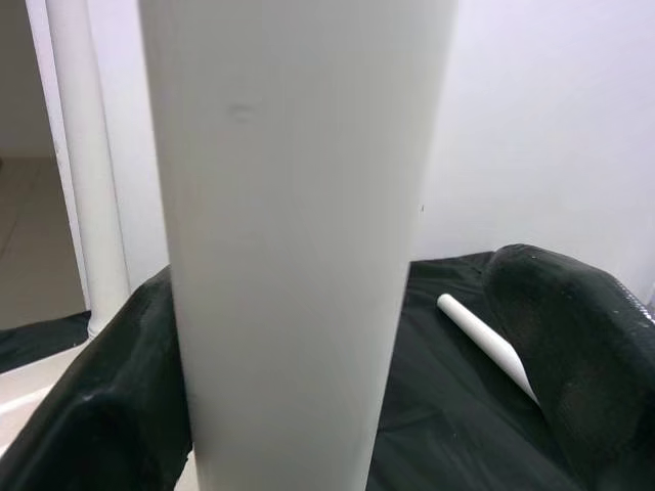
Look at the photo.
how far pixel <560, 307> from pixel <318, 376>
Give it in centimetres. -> That's roughly 4.3 centimetres.
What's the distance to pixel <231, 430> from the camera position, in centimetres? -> Roughly 6.7 centimetres from the viewpoint.
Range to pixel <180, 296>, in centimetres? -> Roughly 6.2 centimetres.
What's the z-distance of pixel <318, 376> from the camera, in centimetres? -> About 6.2 centimetres.
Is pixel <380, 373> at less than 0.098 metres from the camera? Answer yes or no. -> Yes.
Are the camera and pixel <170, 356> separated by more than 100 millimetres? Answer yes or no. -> No.
